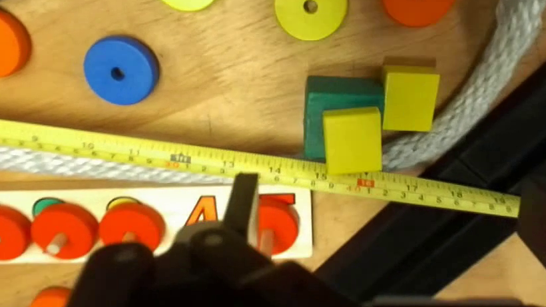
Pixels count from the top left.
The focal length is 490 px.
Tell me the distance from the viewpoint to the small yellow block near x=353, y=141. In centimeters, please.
Approximately 24 cm.
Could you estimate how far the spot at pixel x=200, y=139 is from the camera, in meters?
Approximately 0.29 m.
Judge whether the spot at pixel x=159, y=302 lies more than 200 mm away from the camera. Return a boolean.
False
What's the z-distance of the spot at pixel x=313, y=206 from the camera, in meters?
Approximately 0.31 m.
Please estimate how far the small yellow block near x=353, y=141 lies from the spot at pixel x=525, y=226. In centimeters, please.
Approximately 10 cm.
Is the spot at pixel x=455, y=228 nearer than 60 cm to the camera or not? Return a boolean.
True
